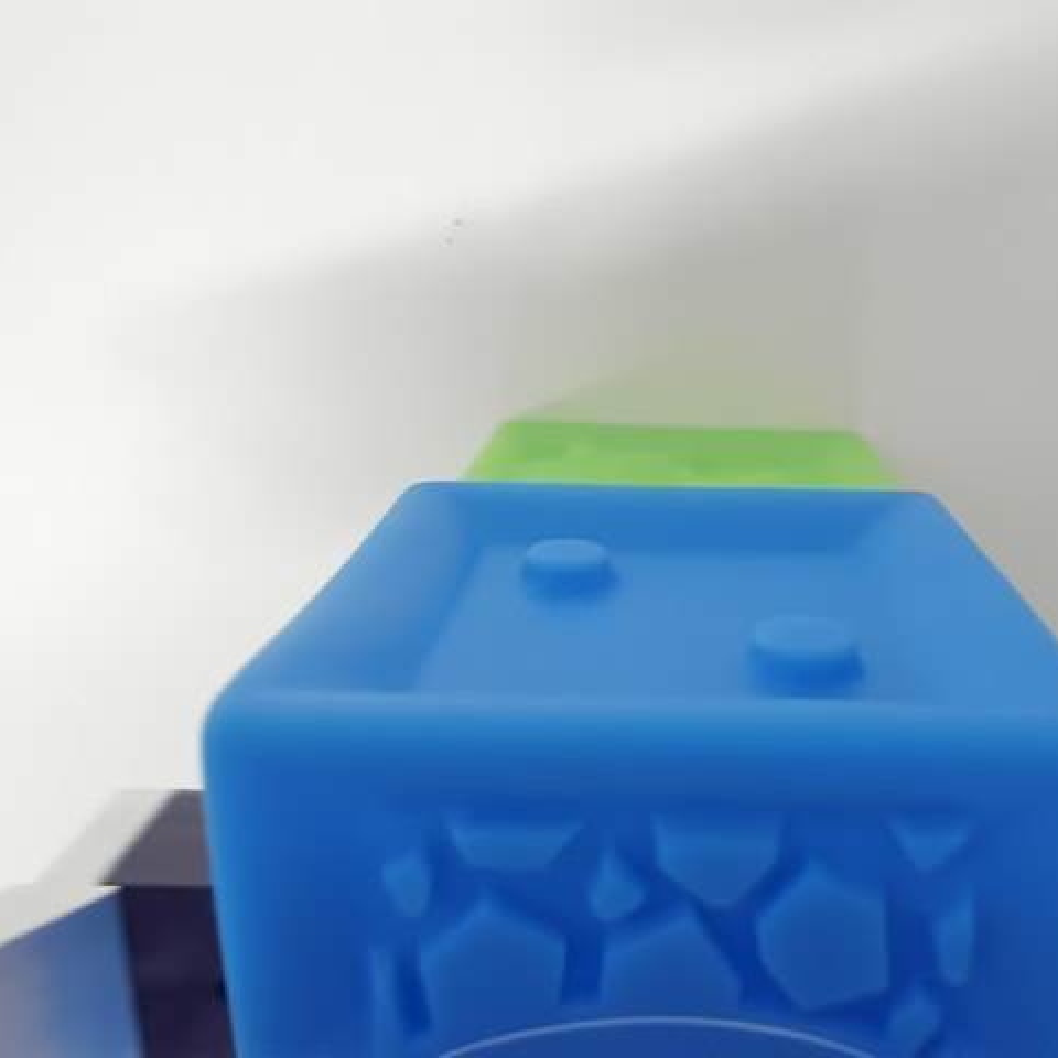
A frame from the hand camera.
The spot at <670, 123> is 0 centimeters above the work surface.
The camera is 16 centimeters above the work surface.
